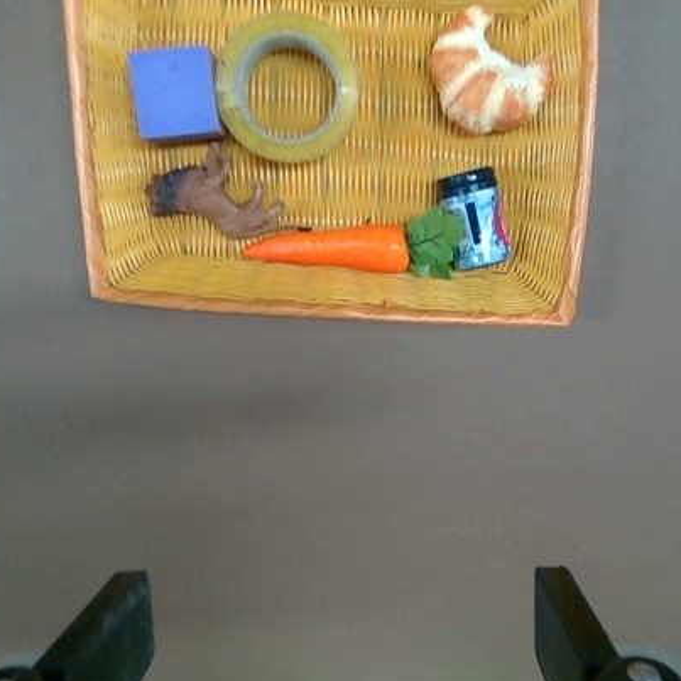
Splitting the image down the middle and listing items per half, on which half's list, left or right, does the brown toy animal appear?
A. right B. left

B.

With a horizontal ruler's zero at the left edge of the photo, which has the smaller reading, the croissant or the brown toy animal?
A. the croissant B. the brown toy animal

B.

Going to the tape and then back again, does the gripper move rightward first, in the camera's view?
A. no B. yes

A.

If the croissant is tapped gently on its left side as the camera sees it, so it shifts a bit, are the tape and the croissant closer together or further apart afterwards?
A. closer together B. further apart

B.

